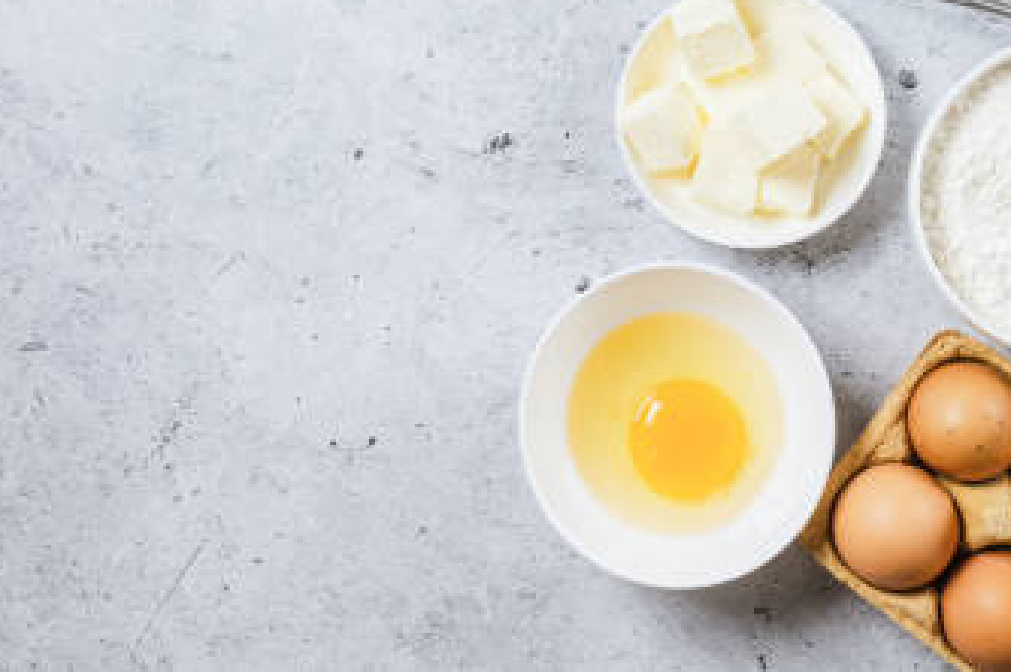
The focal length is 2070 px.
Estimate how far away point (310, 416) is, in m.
0.77
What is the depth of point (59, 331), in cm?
77.8
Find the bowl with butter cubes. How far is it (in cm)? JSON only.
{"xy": [752, 116], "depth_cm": 71.1}
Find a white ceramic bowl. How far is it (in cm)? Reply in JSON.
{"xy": [1003, 322], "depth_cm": 70.8}
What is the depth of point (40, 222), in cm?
78.0
